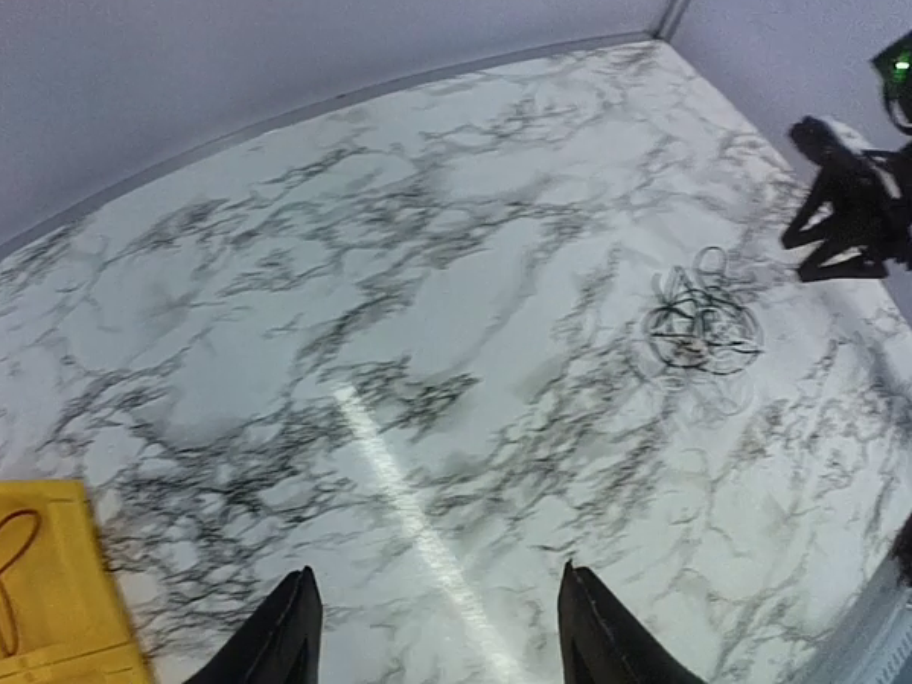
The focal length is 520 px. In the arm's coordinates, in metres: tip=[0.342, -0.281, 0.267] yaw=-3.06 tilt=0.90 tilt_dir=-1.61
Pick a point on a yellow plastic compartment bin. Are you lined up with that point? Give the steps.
Yellow plastic compartment bin: pixel (92, 645)
Going straight down, the gripper lands at: (387, 575)
Error right in the image ≈ -0.190 m
Error up in the image ≈ -0.066 m
Image right, in the arm's axes = (cos(yaw), sin(yaw)) = (cos(-3.06), sin(-3.06)) = (-0.997, -0.082)
Image up, in the arm's axes = (-sin(yaw), cos(yaw)) = (0.082, -0.997)
Move = error right × image right + error up × image up = -0.190 × (-0.997, -0.082) + (-0.066) × (0.082, -0.997) = (0.184, 0.081) m
Target = tip + move = (0.342, -0.281) + (0.184, 0.081) = (0.526, -0.200) m
Length of the move = √(0.184² + 0.081²) = 0.201 m
Lined up (within 0.02 m)? 0.201 ≥ 0.02, so no
